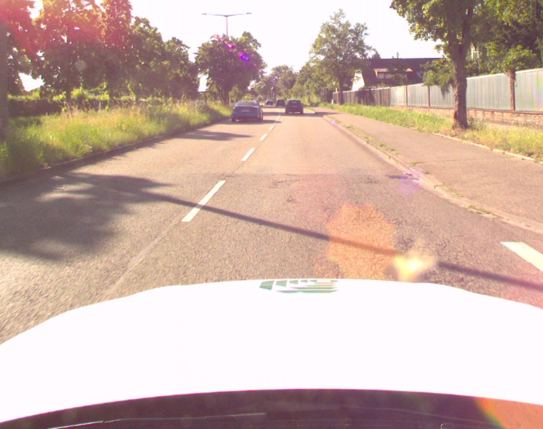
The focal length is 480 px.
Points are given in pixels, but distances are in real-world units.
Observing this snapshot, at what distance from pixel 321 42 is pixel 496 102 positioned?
35.3m

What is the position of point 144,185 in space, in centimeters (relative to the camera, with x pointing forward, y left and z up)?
(910, 233, 55)

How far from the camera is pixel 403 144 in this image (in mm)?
14386

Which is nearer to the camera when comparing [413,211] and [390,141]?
[413,211]

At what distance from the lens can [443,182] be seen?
8528 mm

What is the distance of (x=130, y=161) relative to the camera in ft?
40.5

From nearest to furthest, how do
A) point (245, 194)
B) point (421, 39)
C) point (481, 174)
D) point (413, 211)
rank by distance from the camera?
point (413, 211), point (245, 194), point (481, 174), point (421, 39)

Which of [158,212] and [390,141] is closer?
[158,212]

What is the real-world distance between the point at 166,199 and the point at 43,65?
135 feet

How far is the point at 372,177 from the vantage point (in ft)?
31.6

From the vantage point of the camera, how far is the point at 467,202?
7286 millimetres

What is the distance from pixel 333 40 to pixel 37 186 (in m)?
50.2

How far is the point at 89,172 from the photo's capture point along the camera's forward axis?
1080 cm

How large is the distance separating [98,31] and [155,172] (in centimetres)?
4383

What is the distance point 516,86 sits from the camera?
61.1 feet

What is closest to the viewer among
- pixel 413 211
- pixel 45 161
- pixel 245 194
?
pixel 413 211

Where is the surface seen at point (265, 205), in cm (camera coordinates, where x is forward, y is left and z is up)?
(720, 7, 15)

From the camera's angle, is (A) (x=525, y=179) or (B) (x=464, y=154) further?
(B) (x=464, y=154)

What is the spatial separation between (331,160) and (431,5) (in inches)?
205

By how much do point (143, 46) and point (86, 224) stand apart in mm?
55992

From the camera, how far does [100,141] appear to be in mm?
13346

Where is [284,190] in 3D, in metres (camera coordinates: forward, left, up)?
(8.31, -0.22, 0.40)

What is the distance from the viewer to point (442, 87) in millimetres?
26213
